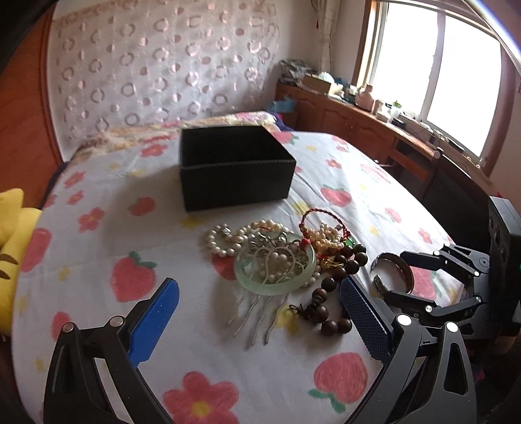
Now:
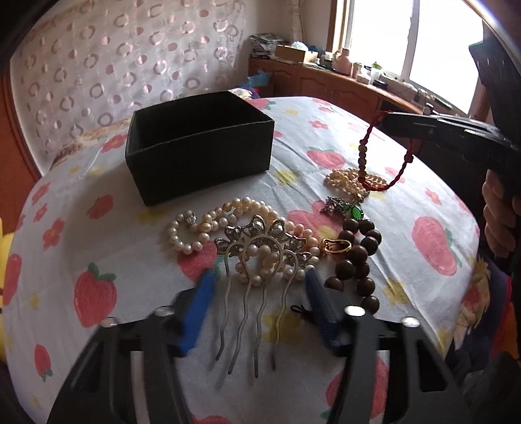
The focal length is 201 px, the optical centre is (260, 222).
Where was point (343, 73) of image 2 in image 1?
[364, 109]
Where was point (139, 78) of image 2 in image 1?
[170, 86]
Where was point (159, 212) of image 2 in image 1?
[198, 220]
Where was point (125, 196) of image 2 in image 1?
[166, 201]
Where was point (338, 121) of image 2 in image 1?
[352, 161]
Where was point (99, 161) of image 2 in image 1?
[139, 164]
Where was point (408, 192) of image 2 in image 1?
[402, 230]
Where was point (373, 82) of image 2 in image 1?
[392, 121]
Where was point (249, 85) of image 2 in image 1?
[274, 110]
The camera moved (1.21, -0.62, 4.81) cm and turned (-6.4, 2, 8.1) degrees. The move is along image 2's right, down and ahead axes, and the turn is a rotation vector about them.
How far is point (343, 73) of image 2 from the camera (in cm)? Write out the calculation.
Match in image 1: (364, 109)
Lens distortion: too large to triangulate
Depth: about 121.2 cm
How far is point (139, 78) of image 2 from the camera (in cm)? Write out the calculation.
Match in image 1: (170, 86)
Lens distortion: too large to triangulate
Depth: about 123.3 cm
